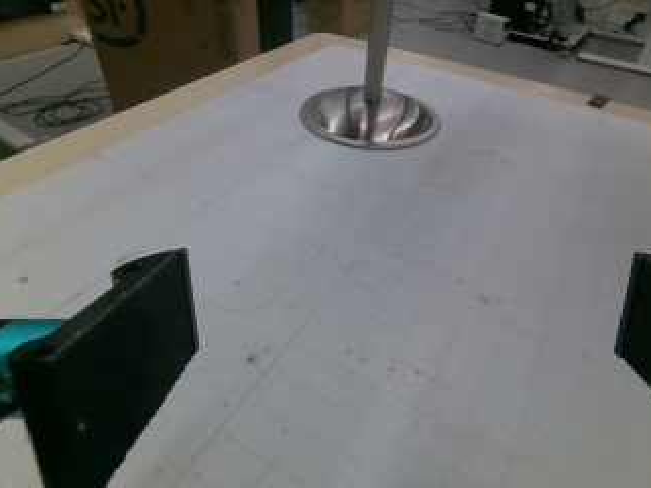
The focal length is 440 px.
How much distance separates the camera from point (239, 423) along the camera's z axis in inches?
8.37

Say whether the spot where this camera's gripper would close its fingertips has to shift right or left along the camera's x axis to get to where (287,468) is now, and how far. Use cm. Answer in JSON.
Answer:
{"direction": "left", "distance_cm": 3.6}

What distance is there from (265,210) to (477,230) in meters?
0.161

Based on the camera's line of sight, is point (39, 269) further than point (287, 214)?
No

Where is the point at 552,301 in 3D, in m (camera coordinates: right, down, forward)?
(0.147, 0.038, 0.274)

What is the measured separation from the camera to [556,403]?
0.723 ft

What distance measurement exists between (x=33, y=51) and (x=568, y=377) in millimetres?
2715

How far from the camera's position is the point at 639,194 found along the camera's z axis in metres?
0.376

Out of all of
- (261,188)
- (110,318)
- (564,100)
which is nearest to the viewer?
(110,318)

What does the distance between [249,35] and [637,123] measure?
1.113 m

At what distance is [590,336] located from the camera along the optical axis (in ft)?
0.833

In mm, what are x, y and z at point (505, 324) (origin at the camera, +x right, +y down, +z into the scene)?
(110, 49, 260)

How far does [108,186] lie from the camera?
358 millimetres

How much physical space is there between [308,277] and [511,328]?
130 millimetres

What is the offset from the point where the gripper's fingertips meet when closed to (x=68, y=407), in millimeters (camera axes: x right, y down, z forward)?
(-53, 14, -52)

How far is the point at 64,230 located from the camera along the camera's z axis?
1.038 ft

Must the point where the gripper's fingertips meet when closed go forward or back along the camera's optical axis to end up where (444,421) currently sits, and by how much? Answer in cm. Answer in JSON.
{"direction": "forward", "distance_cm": 10.1}

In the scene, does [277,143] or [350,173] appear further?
[277,143]

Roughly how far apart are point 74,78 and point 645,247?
2.284 metres

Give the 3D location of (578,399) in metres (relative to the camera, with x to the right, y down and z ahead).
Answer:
(0.134, 0.083, 0.222)

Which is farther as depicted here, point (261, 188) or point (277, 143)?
point (277, 143)

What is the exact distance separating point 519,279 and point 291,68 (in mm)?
415

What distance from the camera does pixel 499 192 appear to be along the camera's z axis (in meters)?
0.369

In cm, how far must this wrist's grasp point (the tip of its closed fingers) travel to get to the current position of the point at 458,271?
19.6

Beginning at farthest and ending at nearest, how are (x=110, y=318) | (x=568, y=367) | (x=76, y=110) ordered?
(x=76, y=110)
(x=568, y=367)
(x=110, y=318)

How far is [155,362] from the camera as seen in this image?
0.081 m

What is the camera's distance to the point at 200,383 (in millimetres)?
228
